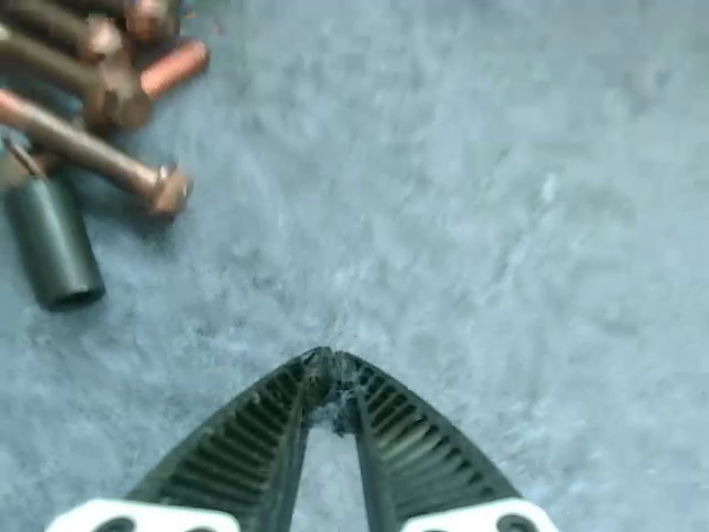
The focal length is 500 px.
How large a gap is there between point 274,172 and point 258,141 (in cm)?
1.2

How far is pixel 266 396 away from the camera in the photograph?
0.10 metres

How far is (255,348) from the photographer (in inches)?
6.27

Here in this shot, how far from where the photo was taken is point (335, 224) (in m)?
0.17

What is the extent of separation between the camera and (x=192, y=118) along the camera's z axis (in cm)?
17.0

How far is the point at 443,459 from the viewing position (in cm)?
8.9

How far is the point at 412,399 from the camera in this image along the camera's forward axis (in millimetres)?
106

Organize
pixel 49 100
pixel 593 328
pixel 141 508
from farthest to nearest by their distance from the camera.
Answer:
1. pixel 593 328
2. pixel 49 100
3. pixel 141 508

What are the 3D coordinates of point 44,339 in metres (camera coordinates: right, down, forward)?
(-0.095, 0.022, 0.148)

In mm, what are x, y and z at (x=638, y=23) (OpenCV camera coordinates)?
(116, -104, 214)

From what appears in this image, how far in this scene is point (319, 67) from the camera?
0.600ft

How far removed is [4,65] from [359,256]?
0.13 m

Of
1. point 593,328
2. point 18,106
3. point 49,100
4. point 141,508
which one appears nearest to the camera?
point 141,508

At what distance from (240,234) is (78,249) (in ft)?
0.15

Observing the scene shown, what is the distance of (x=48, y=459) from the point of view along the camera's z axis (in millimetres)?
141

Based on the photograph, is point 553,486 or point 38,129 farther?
point 553,486

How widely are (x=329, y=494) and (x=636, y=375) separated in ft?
0.39

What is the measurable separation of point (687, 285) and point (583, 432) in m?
0.07

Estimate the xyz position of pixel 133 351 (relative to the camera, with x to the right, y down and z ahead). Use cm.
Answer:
(-7.1, 2.6, 15.2)

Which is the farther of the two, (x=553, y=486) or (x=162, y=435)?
(x=553, y=486)

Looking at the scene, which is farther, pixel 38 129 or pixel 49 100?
pixel 49 100

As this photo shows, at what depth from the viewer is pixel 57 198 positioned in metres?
0.14

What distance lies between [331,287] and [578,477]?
0.350 ft
